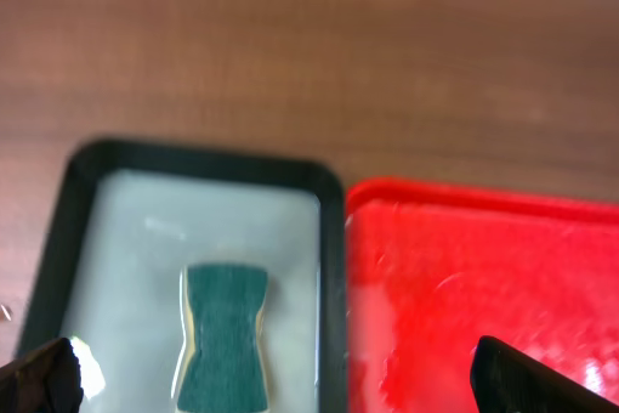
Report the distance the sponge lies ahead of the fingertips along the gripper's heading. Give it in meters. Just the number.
0.133

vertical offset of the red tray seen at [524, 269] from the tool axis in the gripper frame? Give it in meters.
0.102 down

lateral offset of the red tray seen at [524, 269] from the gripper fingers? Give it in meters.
0.200 right

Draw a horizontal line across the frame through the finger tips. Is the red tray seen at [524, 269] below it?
no

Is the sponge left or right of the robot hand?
left

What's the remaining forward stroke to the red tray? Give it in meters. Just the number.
0.194

